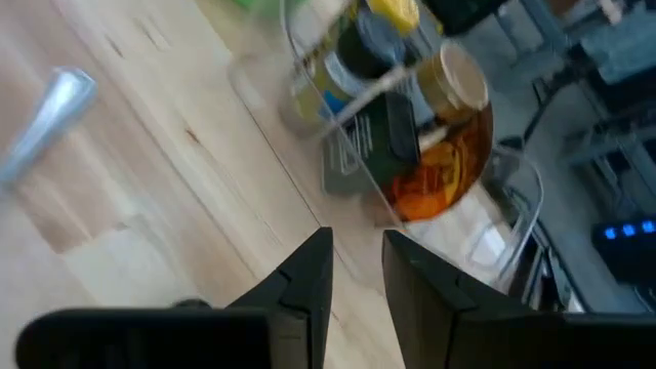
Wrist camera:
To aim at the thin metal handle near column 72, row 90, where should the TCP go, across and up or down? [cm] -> 16.8cm to the left / 4.0cm up
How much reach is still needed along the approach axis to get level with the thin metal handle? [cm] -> 11.4cm
